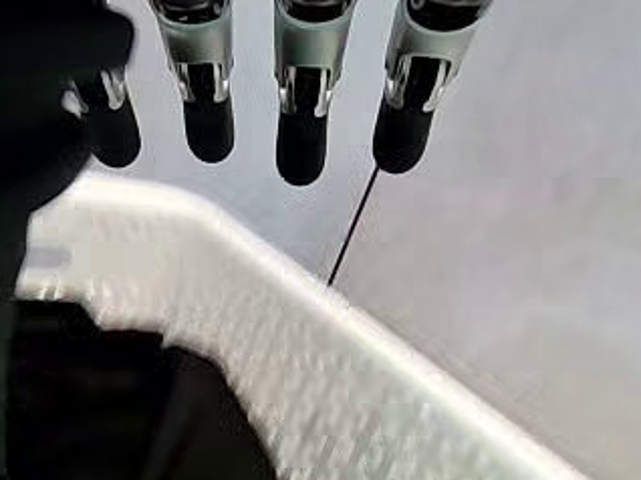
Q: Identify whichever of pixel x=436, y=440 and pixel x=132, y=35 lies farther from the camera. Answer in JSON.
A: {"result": "pixel x=436, y=440"}
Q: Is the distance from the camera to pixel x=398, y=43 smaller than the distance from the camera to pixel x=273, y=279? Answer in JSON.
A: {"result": true}
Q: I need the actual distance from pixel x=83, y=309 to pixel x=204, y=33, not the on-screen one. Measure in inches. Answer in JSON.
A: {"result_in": 9.3}
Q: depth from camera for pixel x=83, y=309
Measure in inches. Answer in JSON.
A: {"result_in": 13.5}
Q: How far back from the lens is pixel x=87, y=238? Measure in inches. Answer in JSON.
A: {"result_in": 13.7}
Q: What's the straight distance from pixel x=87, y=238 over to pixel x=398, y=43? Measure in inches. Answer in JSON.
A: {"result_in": 10.1}
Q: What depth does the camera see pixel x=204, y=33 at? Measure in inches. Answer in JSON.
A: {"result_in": 5.9}
